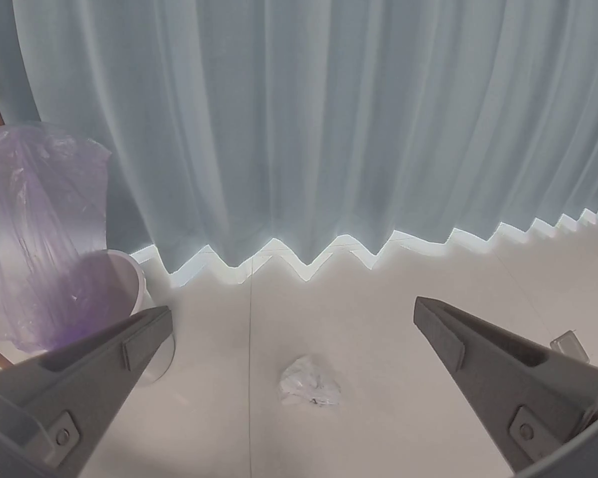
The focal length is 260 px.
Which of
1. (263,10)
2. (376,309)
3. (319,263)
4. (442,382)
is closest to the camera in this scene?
(263,10)

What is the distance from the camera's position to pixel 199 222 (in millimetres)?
683

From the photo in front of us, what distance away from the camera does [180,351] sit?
56.6cm

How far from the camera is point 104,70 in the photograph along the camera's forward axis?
311 millimetres

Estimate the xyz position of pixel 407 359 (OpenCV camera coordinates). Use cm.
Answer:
(24.3, 28.1, 55.8)

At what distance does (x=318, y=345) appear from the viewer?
593mm

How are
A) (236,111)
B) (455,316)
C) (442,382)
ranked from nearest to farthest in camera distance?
1. (455,316)
2. (236,111)
3. (442,382)

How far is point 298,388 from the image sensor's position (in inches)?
18.92

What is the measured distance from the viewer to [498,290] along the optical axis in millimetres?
659

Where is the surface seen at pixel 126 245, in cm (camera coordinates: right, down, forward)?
(-50.5, 3.8, 69.1)

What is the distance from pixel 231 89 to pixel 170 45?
141 millimetres

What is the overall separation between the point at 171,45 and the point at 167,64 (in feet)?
0.166

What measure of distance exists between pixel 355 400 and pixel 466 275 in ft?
1.577

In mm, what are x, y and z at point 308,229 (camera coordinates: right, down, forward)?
(22, -22, 623)

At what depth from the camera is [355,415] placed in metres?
0.483

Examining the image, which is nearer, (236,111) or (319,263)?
(236,111)

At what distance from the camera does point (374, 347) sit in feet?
1.917

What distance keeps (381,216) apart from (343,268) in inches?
7.35

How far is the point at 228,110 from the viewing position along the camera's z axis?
1.406ft

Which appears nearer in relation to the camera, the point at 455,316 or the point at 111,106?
the point at 455,316

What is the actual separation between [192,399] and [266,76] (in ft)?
2.191

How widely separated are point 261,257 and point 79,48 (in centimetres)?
68.8

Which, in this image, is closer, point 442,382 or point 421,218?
point 442,382
